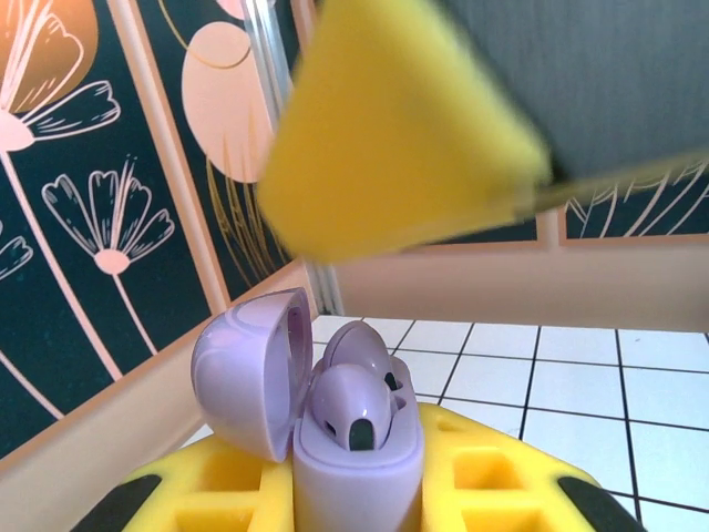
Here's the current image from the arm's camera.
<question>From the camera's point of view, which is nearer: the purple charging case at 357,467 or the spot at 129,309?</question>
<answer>purple charging case at 357,467</answer>
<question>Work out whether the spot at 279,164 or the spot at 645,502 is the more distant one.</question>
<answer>spot at 645,502</answer>
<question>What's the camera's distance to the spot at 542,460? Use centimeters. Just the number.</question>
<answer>6.5</answer>
